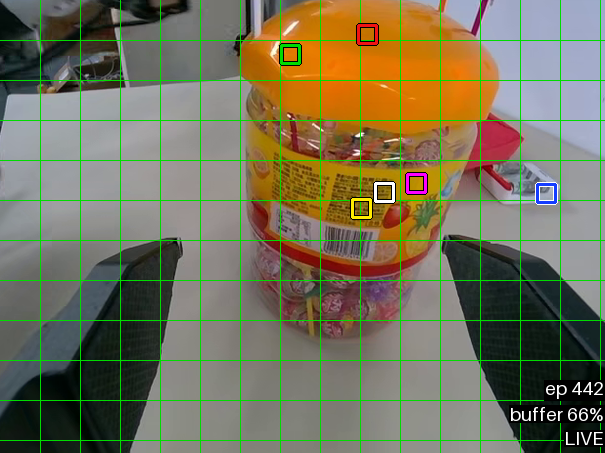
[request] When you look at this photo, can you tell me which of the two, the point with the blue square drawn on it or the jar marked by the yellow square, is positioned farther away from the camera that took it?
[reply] the point with the blue square drawn on it
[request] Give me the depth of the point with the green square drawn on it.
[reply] 0.19 meters
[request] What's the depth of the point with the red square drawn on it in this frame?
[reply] 0.18 meters
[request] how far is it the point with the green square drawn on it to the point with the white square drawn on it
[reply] 0.08 meters
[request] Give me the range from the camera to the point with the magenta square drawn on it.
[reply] 0.21 meters
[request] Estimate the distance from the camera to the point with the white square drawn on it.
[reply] 0.21 meters
